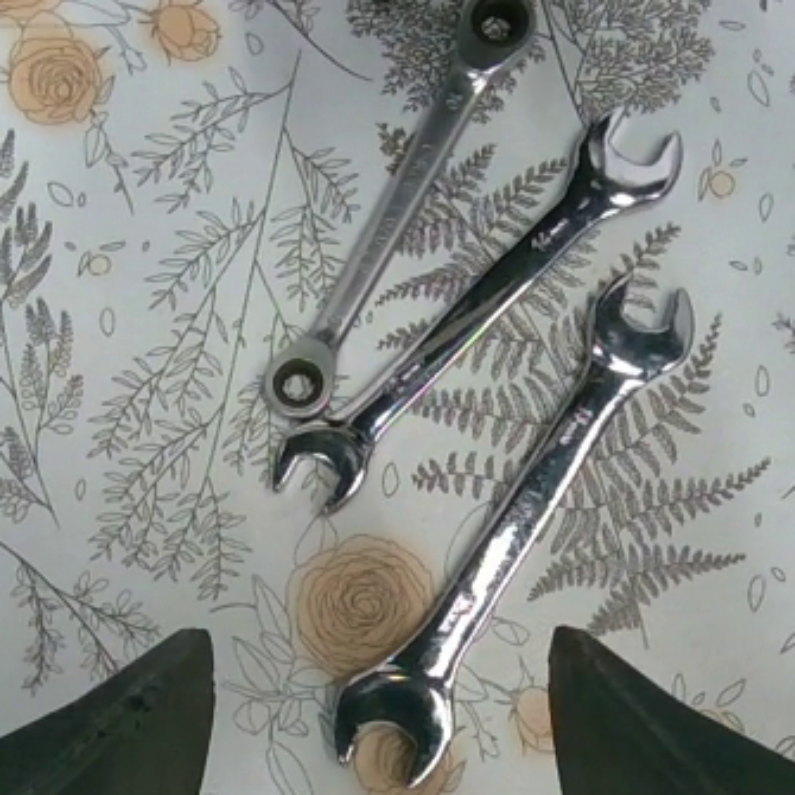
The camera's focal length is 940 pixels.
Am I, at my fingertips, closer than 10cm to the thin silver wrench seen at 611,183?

No

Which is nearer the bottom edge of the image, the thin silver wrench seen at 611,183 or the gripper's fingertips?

The gripper's fingertips

